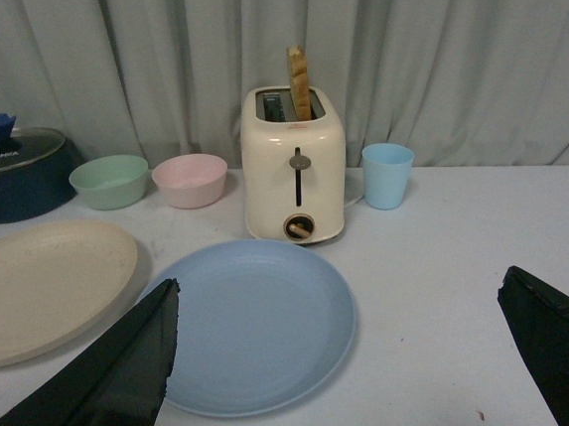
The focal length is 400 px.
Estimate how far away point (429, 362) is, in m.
0.38
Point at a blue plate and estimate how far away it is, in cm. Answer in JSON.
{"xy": [267, 316], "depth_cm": 42.7}
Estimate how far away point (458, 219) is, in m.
0.59
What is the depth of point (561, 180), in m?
0.69
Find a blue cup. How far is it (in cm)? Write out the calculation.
Position in the image: (391, 182)
Opposite edges: (388, 143), (388, 209)
Span in pixels = 209 - 143 = 66 px
True span ≈ 10.5 cm
Distance = focal length * true span / span in pixels = 400 * 10.5 / 66 = 63.6 cm
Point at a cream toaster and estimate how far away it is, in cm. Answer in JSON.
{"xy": [294, 158], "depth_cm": 45.4}
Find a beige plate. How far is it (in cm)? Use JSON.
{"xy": [47, 279], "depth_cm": 48.5}
